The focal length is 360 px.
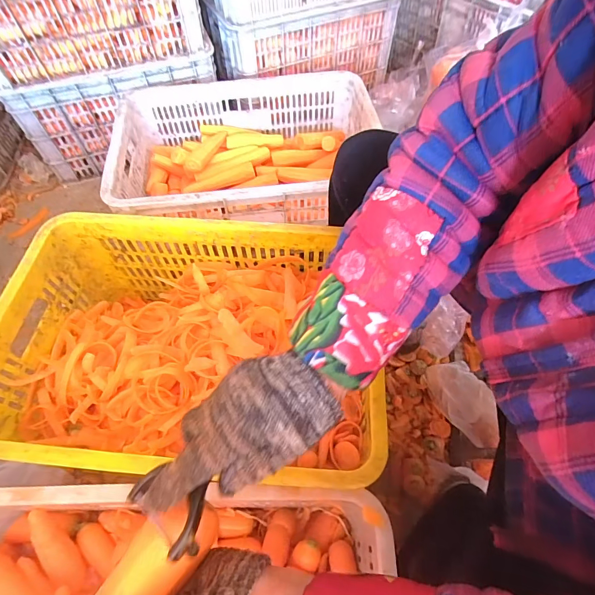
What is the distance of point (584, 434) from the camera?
176 millimetres

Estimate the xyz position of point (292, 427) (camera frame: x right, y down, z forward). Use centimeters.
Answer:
(-0.3, 8.8, 24.7)

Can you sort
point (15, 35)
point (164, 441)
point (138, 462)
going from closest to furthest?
point (138, 462), point (164, 441), point (15, 35)

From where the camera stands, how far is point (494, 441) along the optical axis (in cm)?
65.3

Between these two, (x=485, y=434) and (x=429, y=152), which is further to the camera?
(x=485, y=434)

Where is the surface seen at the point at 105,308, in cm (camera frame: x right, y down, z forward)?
(-34.8, 2.0, 65.9)

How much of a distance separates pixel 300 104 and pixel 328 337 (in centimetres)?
78.2

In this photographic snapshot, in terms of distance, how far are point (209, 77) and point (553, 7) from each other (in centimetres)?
94.1

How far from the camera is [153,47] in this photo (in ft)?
2.80

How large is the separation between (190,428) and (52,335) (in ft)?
1.49

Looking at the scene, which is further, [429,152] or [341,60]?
[341,60]

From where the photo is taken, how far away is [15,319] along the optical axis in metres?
0.52

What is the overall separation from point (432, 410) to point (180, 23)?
1001 mm

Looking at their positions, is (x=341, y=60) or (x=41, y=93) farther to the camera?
(x=341, y=60)

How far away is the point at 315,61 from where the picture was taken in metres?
1.07

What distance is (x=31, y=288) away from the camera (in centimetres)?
54.1

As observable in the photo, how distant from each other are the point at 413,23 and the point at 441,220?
4.328 ft

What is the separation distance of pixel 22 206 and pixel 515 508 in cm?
125.6

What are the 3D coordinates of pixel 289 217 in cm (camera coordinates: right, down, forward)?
(-1.6, -16.0, 72.4)

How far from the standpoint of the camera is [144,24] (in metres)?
0.81

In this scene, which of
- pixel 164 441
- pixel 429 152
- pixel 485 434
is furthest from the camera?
pixel 485 434

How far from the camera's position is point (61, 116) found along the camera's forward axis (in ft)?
2.94

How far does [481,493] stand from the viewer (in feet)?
1.79
